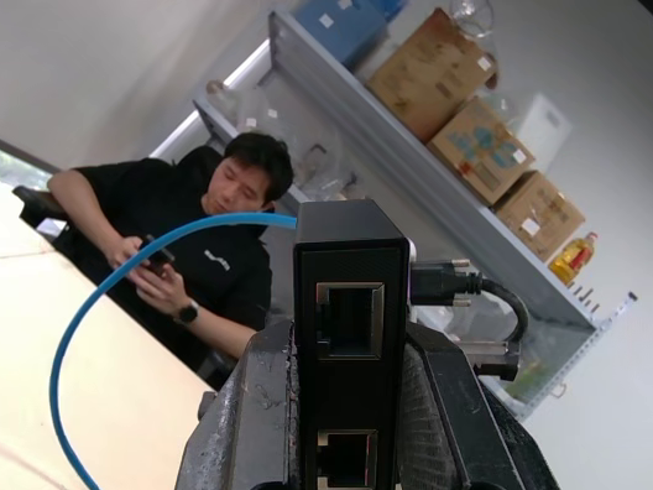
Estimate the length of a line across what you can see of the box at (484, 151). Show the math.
Physical size ≈ 26.0 cm
Edge pixels: (451, 120), (515, 181)
Size in pixels = √((515 − 451)² + (181 − 120)²) = 88 px
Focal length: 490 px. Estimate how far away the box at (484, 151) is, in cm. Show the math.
Distance = focal length × physical size / size in pixels = 490 × 26.0 / 88 = 144.8 cm
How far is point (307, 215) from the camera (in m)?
0.107
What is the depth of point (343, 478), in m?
0.098
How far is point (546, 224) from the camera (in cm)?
150.5
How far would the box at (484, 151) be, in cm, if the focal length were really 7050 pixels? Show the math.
Distance = focal length × physical size / size in pixels = 7050 × 26.0 / 88 = 2083.0 cm
